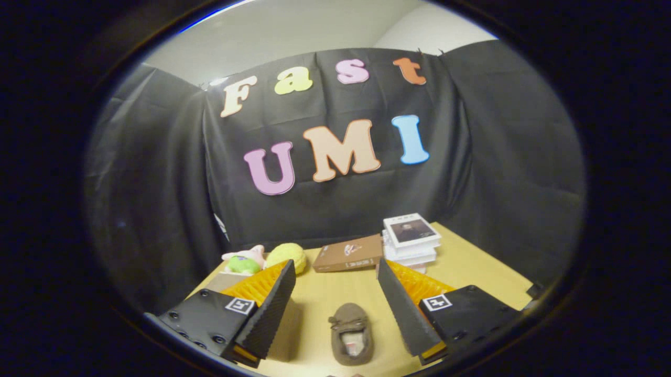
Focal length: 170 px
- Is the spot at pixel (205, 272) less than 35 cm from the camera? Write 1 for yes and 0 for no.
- 0
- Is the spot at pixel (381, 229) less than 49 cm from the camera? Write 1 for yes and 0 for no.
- 0
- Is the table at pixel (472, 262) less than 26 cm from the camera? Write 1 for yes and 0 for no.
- 0
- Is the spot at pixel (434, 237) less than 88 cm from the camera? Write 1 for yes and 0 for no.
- 1
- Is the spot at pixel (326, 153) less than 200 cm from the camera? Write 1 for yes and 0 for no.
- 1
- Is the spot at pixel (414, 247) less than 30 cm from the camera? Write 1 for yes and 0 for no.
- 0
